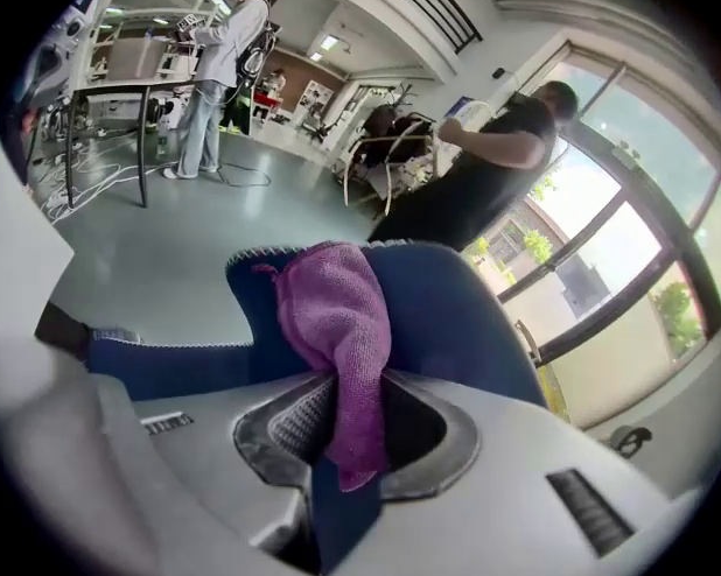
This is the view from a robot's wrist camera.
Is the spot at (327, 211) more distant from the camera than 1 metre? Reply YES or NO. YES
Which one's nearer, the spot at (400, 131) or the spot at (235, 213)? The spot at (235, 213).
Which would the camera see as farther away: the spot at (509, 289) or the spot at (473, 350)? It's the spot at (509, 289).
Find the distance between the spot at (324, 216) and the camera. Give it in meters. I'd estimate 1.68 metres.
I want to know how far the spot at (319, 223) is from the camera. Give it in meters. Close to 1.55 metres.
